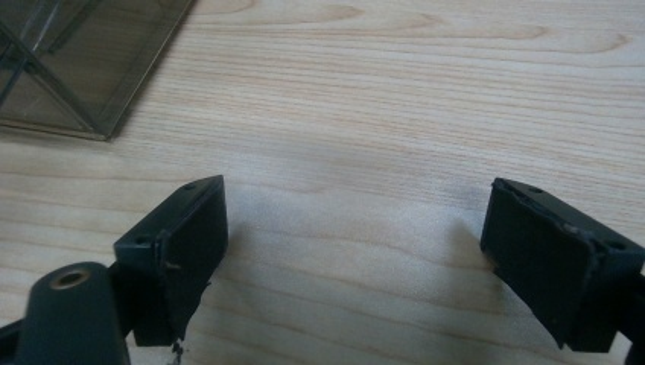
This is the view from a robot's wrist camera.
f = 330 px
Between point (231, 102) and point (505, 339), which is at greater depth?
point (231, 102)

What distance separates point (17, 157) from the camera?
0.117 m

Which is nearer in depth, point (437, 266) or point (432, 114)?
point (437, 266)

